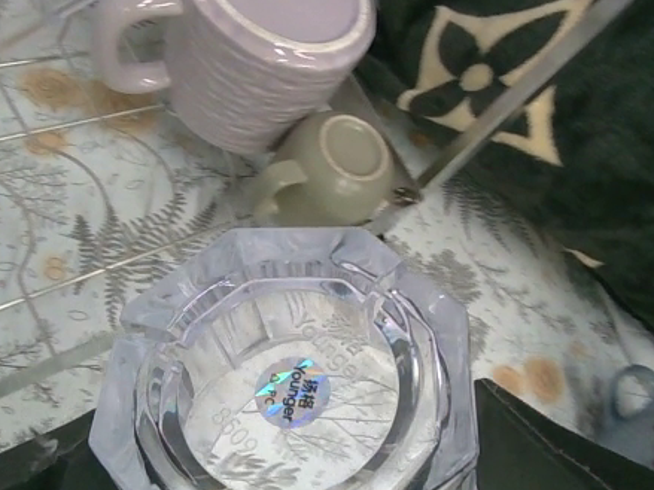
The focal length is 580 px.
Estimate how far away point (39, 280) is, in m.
0.31
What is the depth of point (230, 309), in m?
0.10
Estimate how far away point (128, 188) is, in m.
0.35
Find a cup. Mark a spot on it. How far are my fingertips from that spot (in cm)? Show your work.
Where the fingertips would meet: pixel (314, 393), depth: about 14.9 cm
Cup: pixel (268, 33), depth: about 26.0 cm
Ahead = object depth - fingertip depth = 26.0 - 14.9 = 11.1 cm
Right of the fingertips: about -2.4 cm
Down from the fingertips: about -14.8 cm
Distance = sqrt(ahead^2 + right^2 + down^2) = sqrt(11.1^2 + (-2.4)^2 + (-14.8)^2) = 18.7 cm
